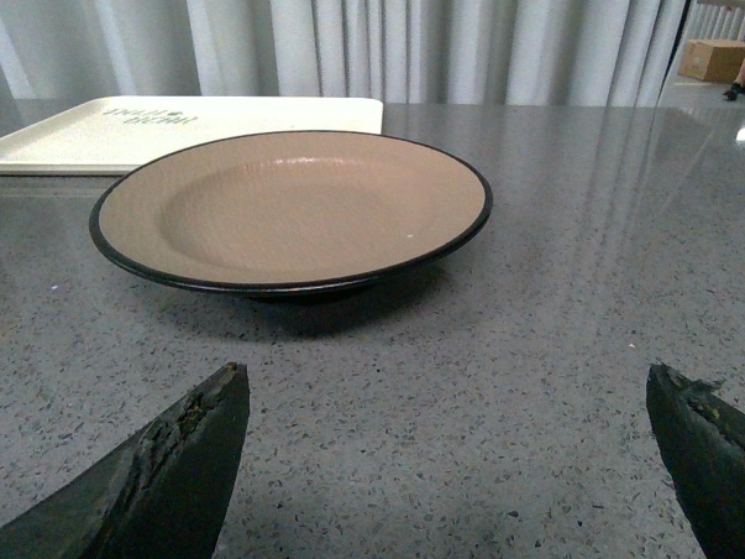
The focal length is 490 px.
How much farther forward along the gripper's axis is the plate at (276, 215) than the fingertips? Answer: 22.3 cm
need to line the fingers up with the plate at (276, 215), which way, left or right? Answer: left
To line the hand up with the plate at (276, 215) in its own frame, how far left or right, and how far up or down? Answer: left: 8.8 cm, down: 6.3 cm
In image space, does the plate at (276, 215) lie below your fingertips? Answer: no
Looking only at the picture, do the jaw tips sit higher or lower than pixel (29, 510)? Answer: higher
